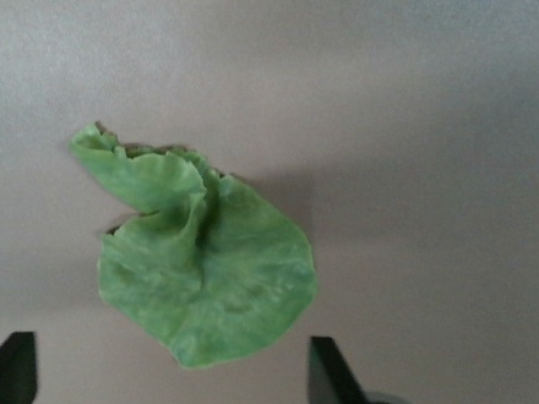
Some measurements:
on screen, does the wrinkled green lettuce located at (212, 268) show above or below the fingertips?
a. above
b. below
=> a. above
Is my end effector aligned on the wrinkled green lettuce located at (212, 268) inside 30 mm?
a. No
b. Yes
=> b. Yes
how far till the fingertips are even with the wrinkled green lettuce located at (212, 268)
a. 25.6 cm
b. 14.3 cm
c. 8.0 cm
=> c. 8.0 cm
